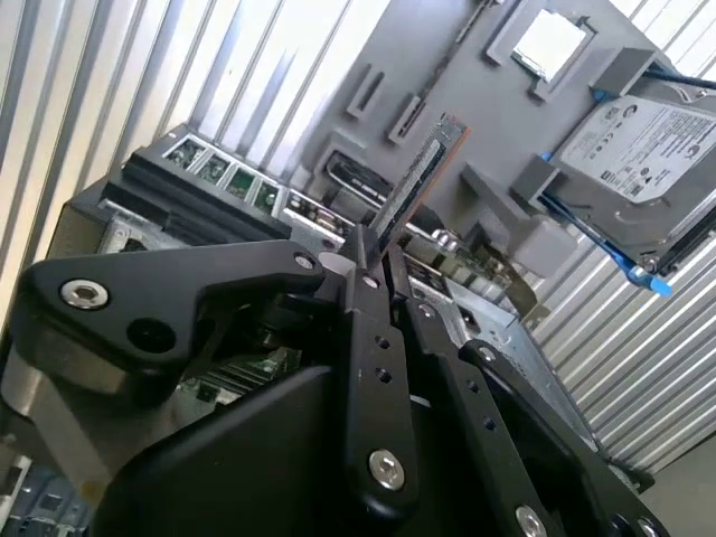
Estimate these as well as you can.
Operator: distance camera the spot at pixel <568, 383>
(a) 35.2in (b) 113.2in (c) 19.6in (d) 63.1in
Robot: c
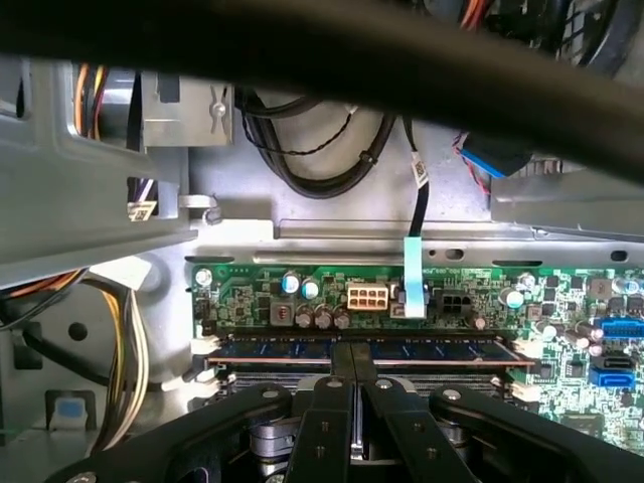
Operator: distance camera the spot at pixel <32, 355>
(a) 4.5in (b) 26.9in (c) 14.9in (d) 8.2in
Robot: d
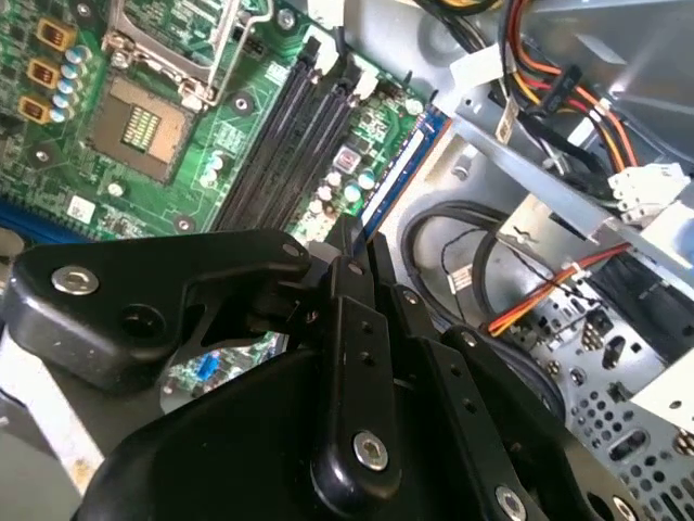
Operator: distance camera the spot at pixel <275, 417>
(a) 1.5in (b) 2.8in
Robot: b
